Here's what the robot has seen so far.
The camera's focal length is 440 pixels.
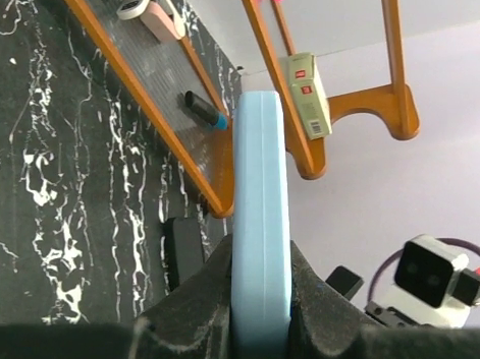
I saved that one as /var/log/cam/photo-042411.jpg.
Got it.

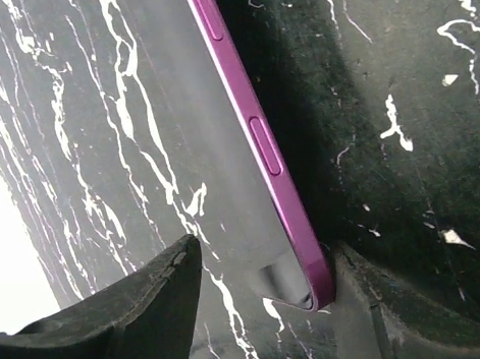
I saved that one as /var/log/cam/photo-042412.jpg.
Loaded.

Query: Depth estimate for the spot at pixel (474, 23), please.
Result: 9.7 cm.
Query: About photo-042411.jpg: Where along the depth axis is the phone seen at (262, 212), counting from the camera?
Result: 9.9 cm.
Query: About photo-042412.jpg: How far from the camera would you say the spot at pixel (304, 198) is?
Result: 15.6 cm.
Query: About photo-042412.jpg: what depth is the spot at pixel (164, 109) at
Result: 20.8 cm.
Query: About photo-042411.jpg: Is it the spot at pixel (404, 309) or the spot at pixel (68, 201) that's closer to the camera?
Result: The spot at pixel (404, 309).
